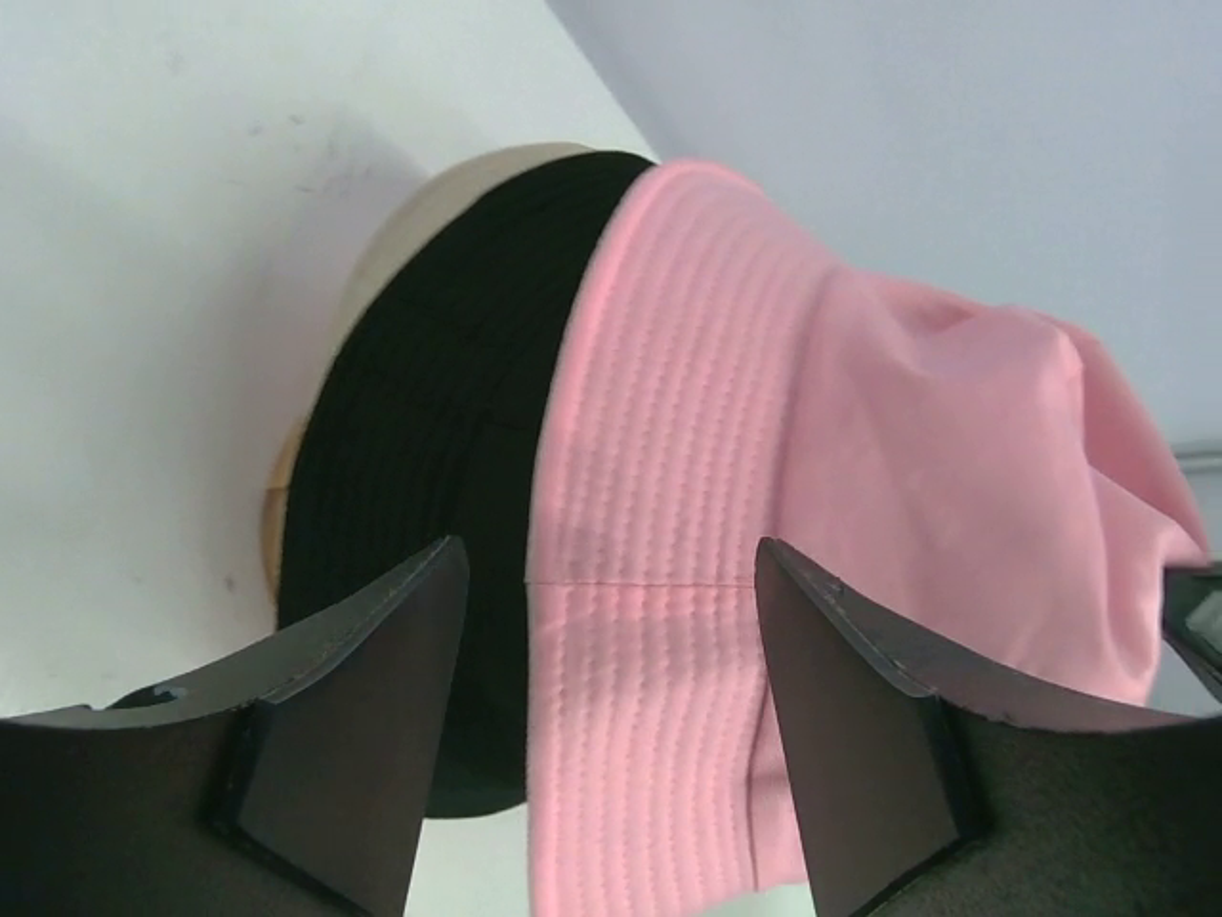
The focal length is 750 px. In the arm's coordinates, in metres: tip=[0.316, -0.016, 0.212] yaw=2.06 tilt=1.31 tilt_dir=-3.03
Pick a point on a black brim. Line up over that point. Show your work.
Black brim: at (426, 421)
Spot straight below the gripper: (156, 593)
Error right in the picture ≈ 0.025 m
Error up in the picture ≈ 0.050 m
Picture right, in the arm's axes = (cos(yaw), sin(yaw)) = (cos(2.06), sin(2.06)) = (-0.470, 0.883)
Picture up, in the arm's axes = (-sin(yaw), cos(yaw)) = (-0.883, -0.470)
Move = error right × picture right + error up × picture up = 0.025 × (-0.470, 0.883) + 0.050 × (-0.883, -0.470) = (-0.056, -0.001) m
Target = tip + move = (0.316, -0.016) + (-0.056, -0.001) = (0.260, -0.017) m
Distance to move = √((-0.056)² + (-0.001)²) = 0.056 m
Lined up before moving (within 0.02 m)? 0.056 ≥ 0.02, so no
